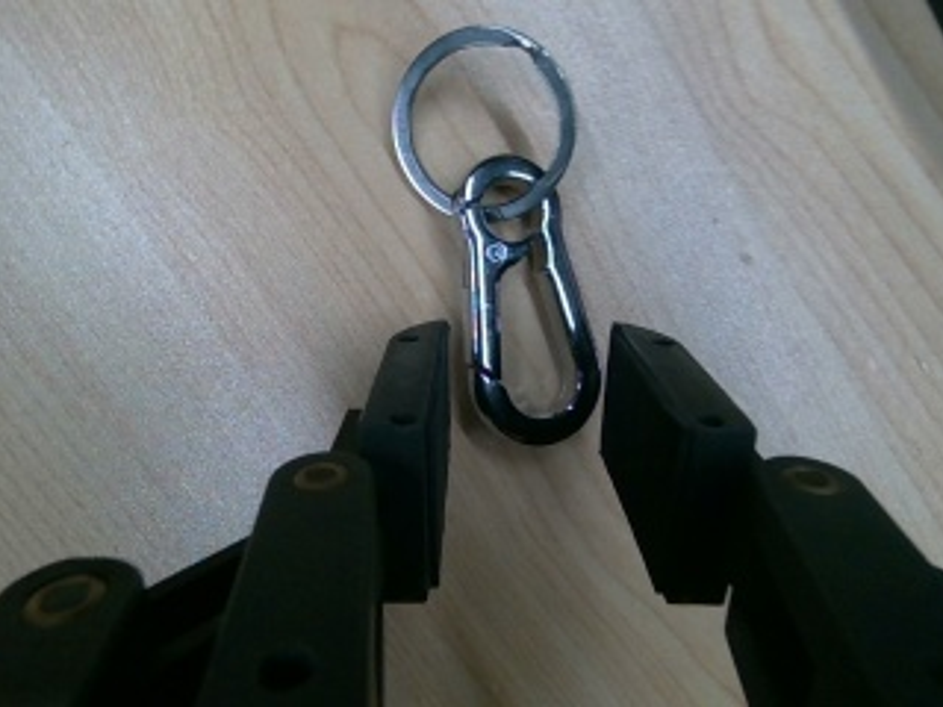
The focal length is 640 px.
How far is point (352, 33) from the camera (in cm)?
10.6
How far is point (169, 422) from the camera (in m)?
0.11
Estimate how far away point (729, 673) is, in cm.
12.4
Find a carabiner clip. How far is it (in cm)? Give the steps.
Pixel: (496, 254)
Edge pixels: (514, 158), (542, 442)
Span in the image = sqrt((542 - 514)^2 + (442 - 158)^2) = 285 px
Physical span: about 4.7 cm
Depth = focal length * physical span / span in the image = 640 * 4.7 / 285 = 10.6 cm
